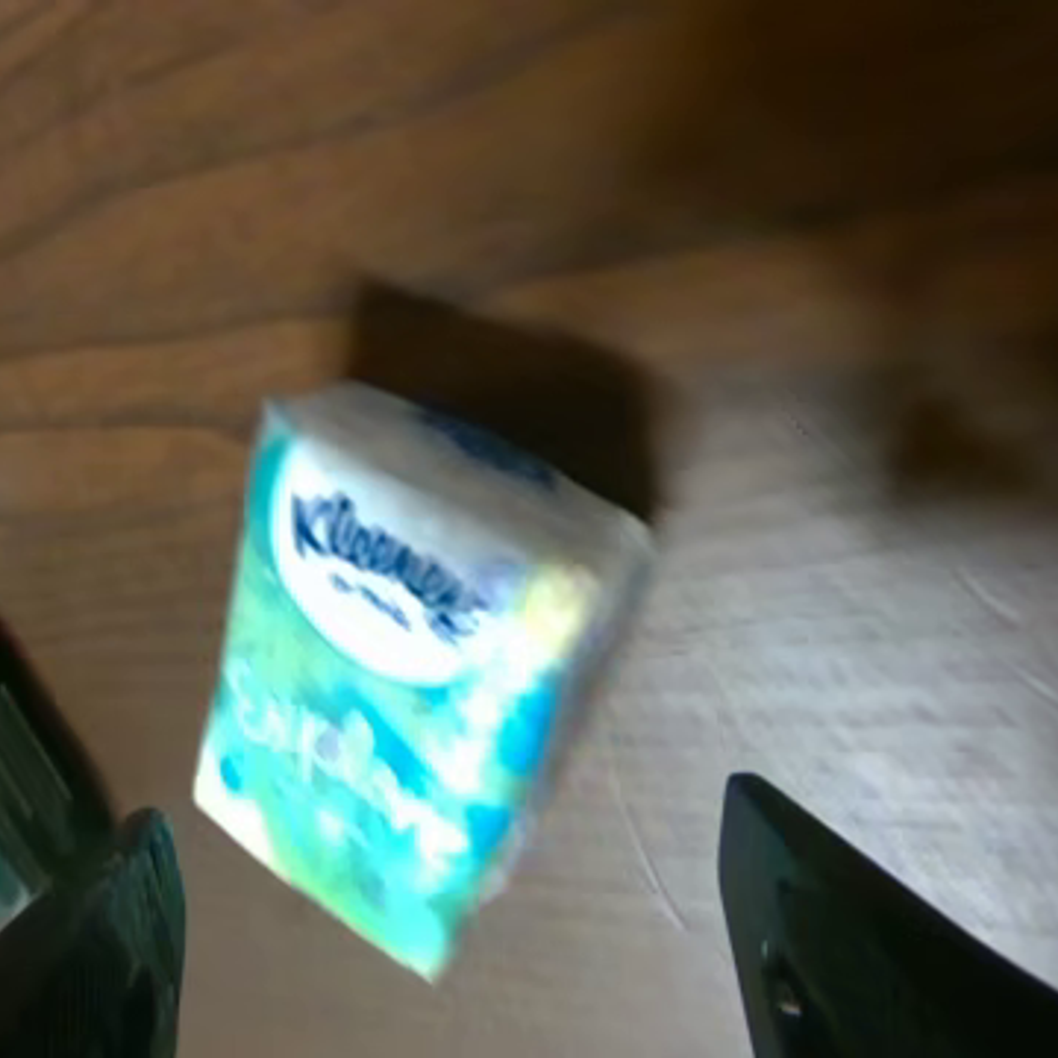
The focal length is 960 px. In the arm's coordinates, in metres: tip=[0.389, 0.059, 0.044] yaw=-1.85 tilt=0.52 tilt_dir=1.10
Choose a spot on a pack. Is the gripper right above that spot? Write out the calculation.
Pack: at (418, 706)
Spot straight below the gripper: (530, 748)
Offset right in the image ~ -0.013 m
Offset up in the image ~ 0.003 m
Image right, in the arm's axes = (cos(yaw), sin(yaw)) = (cos(-1.85), sin(-1.85)) = (-0.276, -0.961)
Image up, in the arm's axes = (-sin(yaw), cos(yaw)) = (0.961, -0.276)
Move = offset right * image right + offset up * image up = -0.013 * (-0.276, -0.961) + 0.003 * (0.961, -0.276) = (0.006, 0.012) m
New position = tip + move = (0.389, 0.059) + (0.006, 0.012) = (0.395, 0.071) m
Distance to move = sqrt(0.006**2 + 0.012**2) = 0.013 m
Lined up (within 0.02 m)? 0.013 < 0.02, so yes
